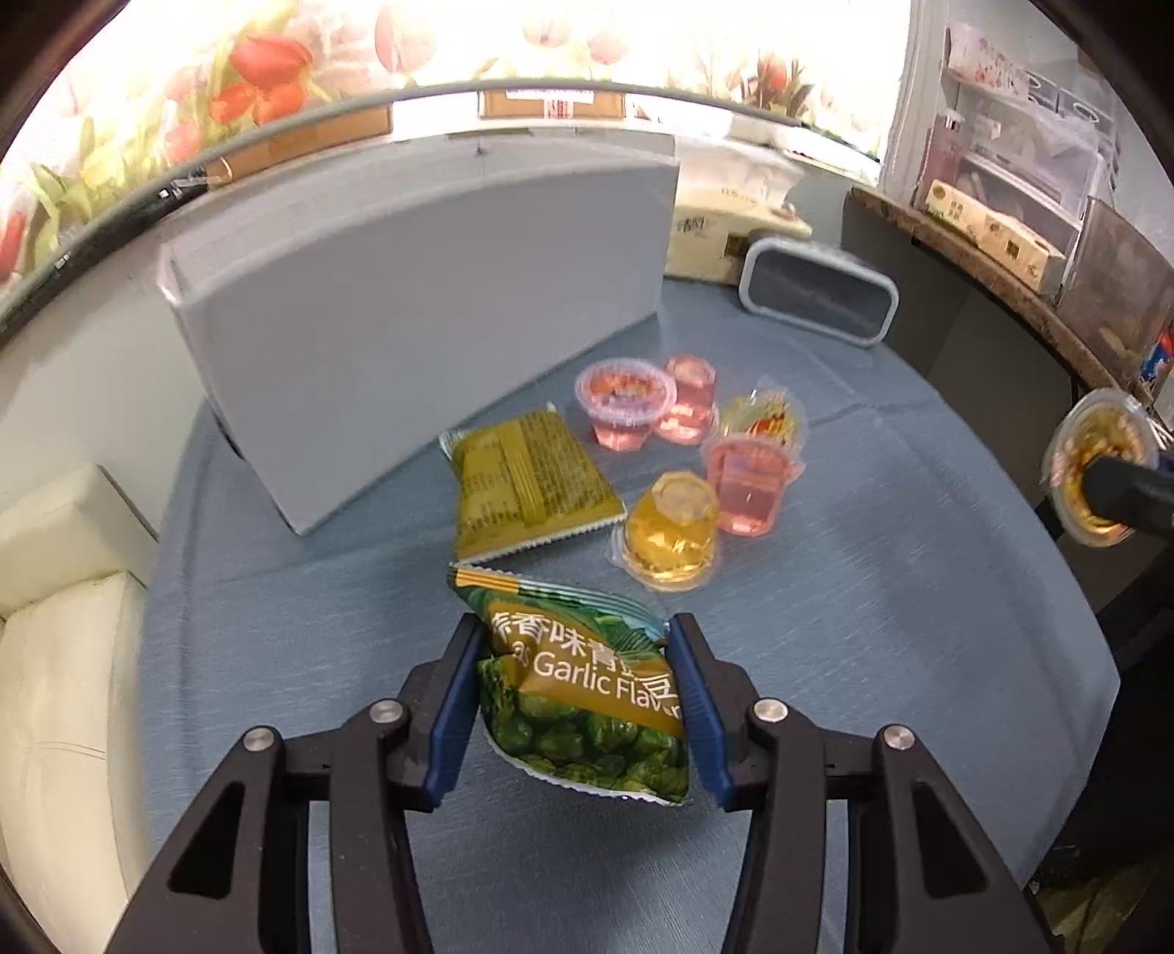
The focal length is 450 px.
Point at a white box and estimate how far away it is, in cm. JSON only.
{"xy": [385, 293], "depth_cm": 14.7}
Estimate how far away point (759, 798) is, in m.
0.065
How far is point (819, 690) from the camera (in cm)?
14.9
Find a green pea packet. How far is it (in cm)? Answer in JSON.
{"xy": [580, 707], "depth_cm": 9.2}
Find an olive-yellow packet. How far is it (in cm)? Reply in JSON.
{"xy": [532, 488], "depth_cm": 17.7}
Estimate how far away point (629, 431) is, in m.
0.207
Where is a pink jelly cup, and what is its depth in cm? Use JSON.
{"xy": [621, 395], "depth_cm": 20.5}
